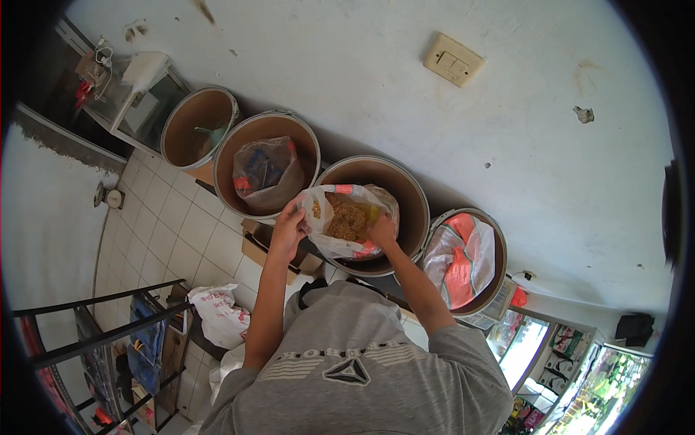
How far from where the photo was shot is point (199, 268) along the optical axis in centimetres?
138.2

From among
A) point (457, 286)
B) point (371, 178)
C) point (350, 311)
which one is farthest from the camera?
point (371, 178)

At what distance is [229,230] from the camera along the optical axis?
1.440m

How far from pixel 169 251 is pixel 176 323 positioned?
0.587 m

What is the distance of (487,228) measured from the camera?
0.626 meters

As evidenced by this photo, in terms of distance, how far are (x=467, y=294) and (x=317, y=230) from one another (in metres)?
0.527

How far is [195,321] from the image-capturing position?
1.178 meters

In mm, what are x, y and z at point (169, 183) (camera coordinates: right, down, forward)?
(-1477, -291, 1478)

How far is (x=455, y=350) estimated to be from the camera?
26.3 cm

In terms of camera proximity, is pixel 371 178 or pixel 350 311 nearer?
pixel 350 311

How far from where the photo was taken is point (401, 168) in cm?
68.5

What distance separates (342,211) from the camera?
838 millimetres

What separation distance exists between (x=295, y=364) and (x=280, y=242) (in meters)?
0.235

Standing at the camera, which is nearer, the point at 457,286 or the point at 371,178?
the point at 457,286

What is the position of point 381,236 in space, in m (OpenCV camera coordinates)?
(0.110, 0.053, 0.608)

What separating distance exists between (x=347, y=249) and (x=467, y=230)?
379mm

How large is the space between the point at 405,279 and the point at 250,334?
37.5 cm

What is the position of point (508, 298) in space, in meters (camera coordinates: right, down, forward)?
(0.941, 0.459, 0.935)

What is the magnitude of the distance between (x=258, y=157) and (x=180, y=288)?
1214 millimetres

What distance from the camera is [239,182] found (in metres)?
0.753

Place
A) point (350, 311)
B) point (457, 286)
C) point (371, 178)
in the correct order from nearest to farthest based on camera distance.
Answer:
point (350, 311) < point (457, 286) < point (371, 178)

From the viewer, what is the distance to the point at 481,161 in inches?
17.59
